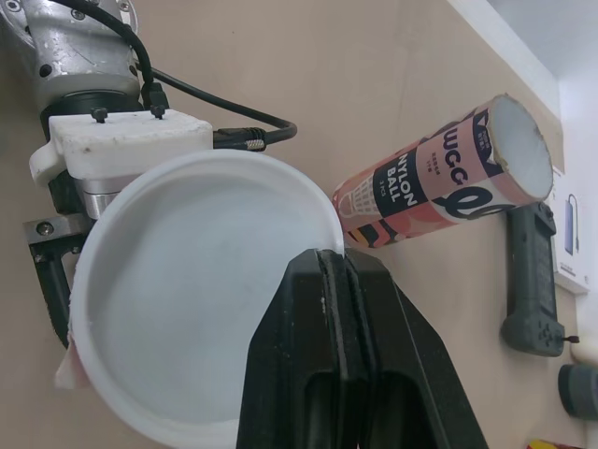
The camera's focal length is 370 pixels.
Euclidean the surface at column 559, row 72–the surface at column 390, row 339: 871 mm
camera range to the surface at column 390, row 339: 61 mm
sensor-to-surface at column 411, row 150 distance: 246 mm
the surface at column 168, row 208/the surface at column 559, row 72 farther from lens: the surface at column 559, row 72
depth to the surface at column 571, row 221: 527 mm
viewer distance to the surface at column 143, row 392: 89 mm
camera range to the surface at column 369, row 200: 270 mm
